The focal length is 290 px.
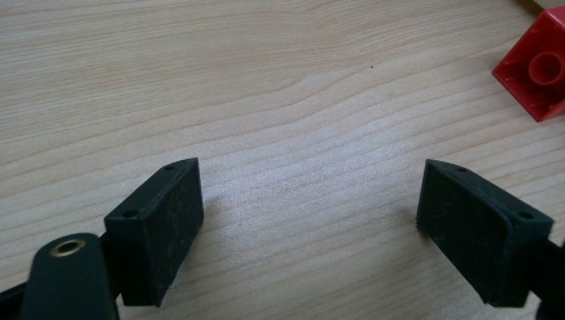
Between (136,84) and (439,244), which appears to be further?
(136,84)

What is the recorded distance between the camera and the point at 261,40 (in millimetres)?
147

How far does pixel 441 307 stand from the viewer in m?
0.09

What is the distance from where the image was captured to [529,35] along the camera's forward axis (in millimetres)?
117

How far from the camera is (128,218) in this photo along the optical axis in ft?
0.19

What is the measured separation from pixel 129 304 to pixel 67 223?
0.06 m

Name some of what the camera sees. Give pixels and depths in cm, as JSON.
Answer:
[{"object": "red block", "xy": [540, 66], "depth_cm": 11.9}]

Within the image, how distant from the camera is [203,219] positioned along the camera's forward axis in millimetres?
101

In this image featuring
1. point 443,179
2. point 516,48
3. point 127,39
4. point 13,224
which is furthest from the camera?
point 127,39

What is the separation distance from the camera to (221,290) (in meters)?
0.09

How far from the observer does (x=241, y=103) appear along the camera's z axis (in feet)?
0.42

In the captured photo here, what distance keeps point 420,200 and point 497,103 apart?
74 mm

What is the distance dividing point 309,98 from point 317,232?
6.0 cm

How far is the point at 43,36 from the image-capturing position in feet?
0.48

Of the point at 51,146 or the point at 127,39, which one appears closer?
the point at 51,146

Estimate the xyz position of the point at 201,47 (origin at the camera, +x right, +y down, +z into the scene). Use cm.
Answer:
(-4.0, -5.7, 14.4)

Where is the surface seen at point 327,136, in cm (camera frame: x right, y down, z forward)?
(1.8, -1.0, 12.0)

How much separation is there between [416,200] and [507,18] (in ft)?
0.42
